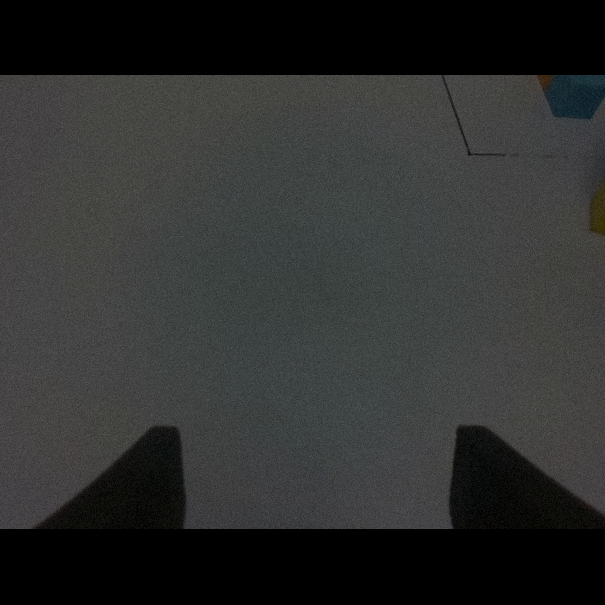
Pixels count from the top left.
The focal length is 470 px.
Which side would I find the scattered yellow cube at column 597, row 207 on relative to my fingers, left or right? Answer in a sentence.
In the photo, the scattered yellow cube at column 597, row 207 is found to the right of the gripper.

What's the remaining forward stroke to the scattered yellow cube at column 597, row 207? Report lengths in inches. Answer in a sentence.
Ignoring sideways offset, the scattered yellow cube at column 597, row 207 is ahead of the fingertips along the tool axis by 13.6 inches.

